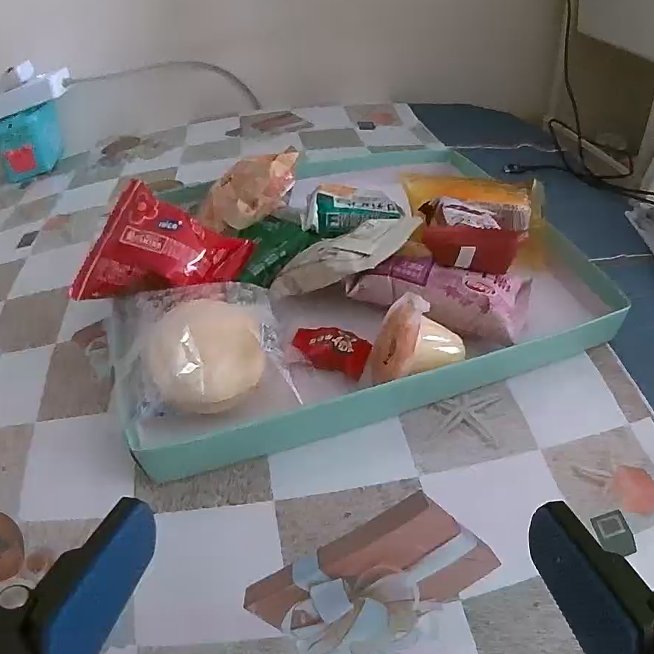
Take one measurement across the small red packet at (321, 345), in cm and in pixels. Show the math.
Real size ≈ 4.1 cm
Edge pixels: (293, 337), (366, 360)
Apparent size = √((366 − 293)² + (360 − 337)²) = 77 px
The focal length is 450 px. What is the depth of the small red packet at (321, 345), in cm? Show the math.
Depth = focal length × real size / apparent size = 450 × 4.1 / 77 = 24.0 cm
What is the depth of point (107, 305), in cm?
27.7
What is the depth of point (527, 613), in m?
0.157
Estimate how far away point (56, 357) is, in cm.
24.7
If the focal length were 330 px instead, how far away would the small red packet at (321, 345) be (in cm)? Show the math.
Depth = focal length × real size / apparent size = 330 × 4.1 / 77 = 17.6 cm
